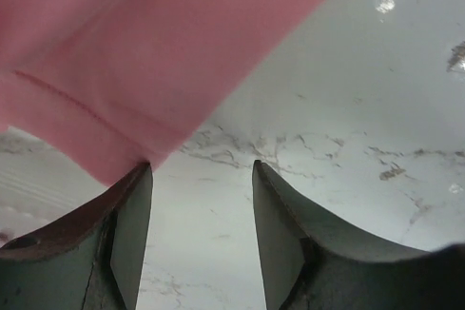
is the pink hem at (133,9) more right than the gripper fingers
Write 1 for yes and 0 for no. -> 0
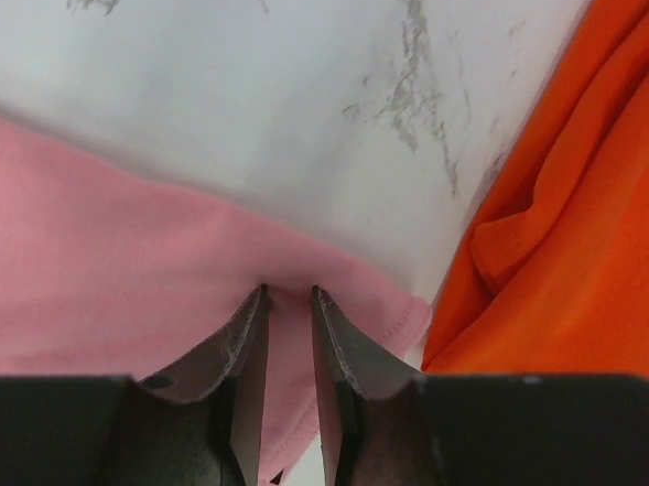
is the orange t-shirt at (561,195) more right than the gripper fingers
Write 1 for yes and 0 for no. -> 1
